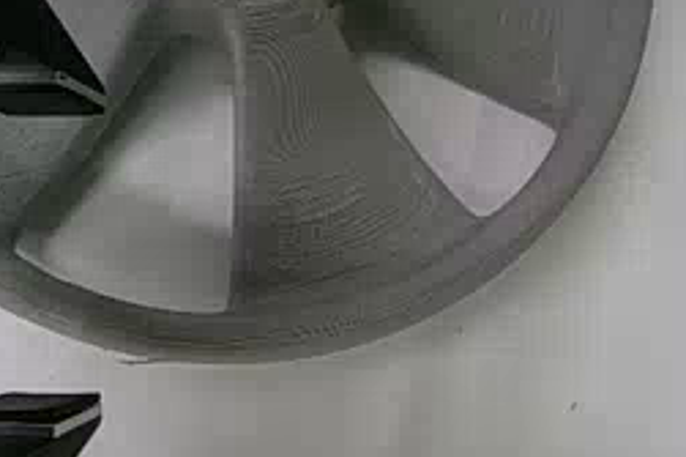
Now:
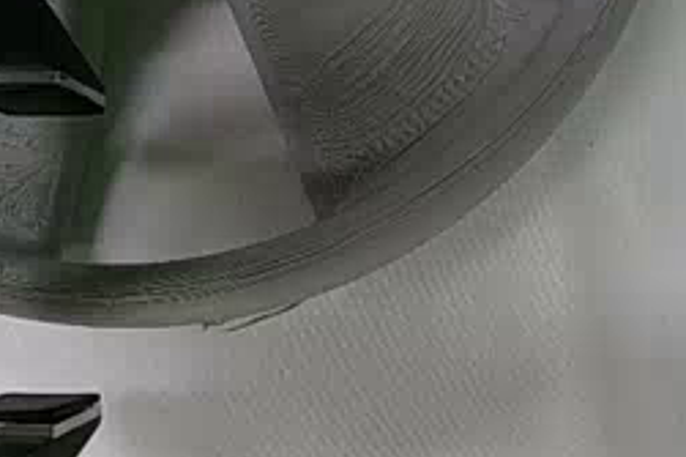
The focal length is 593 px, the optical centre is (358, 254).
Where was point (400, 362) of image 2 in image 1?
[247, 434]
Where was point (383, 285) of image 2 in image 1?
[260, 370]
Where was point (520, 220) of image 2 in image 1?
[384, 364]
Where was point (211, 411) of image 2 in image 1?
hidden
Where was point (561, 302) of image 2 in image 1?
[387, 438]
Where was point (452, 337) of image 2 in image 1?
[294, 431]
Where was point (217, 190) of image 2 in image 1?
[164, 243]
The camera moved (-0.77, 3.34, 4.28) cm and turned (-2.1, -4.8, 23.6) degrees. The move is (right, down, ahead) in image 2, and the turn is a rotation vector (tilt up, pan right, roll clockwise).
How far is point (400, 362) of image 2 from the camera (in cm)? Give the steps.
In image 1: (247, 434)
Lens distortion: small
Without the rotation = (247, 434) rotated by (2.1, 4.8, -23.6) degrees = (372, 429)
Shift in y = 429 - 362 = 67 px
Pixels from centre = 429 - 254 = 175 px
Depth = (focal length * move down - pixels from centre * move ahead) / shift = (593 * 3.34 - 175 * 4.28) / 67 = (1980.62 - 749) / 67 = 1231.62 / 67 = 18.4 cm
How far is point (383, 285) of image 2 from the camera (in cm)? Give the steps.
In image 1: (260, 370)
Lens distortion: small
Without the rotation = (260, 370) rotated by (2.1, 4.8, -23.6) degrees = (359, 366)
Shift in y = 366 - 285 = 81 px
Pixels from centre = 366 - 254 = 112 px
Depth = (focal length * move down - pixels from centre * move ahead) / shift = (593 * 3.34 - 112 * 4.28) / 81 = (1980.62 - 479.36) / 81 = 1501.26 / 81 = 18.5 cm
